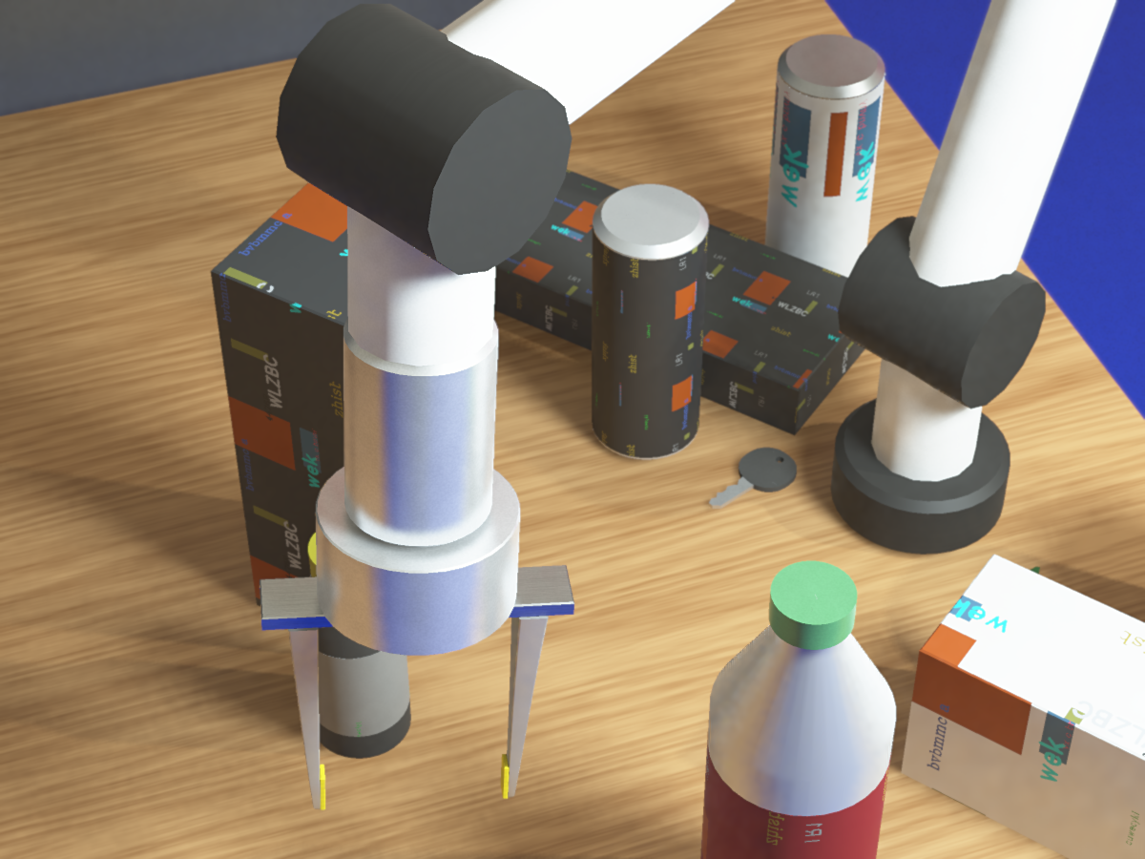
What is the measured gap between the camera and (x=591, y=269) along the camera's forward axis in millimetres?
1220

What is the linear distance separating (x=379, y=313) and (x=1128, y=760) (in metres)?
0.367

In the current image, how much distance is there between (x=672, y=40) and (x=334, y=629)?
1.036 feet

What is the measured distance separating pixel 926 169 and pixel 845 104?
0.595ft

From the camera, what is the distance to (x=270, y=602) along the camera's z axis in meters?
0.845

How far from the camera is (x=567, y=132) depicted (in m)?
0.743

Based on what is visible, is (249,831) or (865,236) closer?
(249,831)

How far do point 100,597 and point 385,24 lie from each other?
444mm

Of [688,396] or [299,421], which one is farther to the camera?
[688,396]

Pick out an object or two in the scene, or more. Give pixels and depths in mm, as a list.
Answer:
- key (759,474): 1151 mm
- can (648,320): 1096 mm

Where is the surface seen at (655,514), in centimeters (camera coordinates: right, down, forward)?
(4.0, 4.1, 113.6)

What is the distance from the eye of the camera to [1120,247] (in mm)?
2519

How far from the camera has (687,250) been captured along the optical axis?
107.5cm

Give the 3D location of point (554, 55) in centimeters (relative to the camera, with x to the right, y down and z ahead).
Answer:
(-0.5, -11.6, 74.3)

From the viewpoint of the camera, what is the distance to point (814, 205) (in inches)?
47.44

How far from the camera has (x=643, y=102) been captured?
137.7 centimetres

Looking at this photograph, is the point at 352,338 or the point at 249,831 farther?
the point at 249,831

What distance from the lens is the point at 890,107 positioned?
1.373 m
